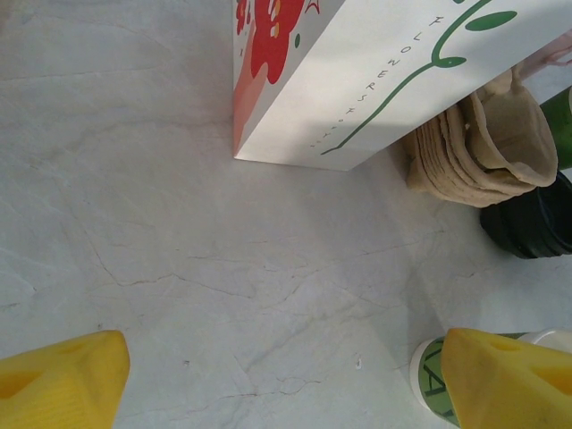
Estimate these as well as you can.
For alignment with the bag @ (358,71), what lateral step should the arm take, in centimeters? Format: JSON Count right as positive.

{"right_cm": 4.1}

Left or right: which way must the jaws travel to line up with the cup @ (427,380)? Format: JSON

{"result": "right"}

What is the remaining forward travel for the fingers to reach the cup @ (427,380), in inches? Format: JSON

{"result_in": 4.8}

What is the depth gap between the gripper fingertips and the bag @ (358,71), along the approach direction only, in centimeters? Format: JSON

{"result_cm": 13.1}

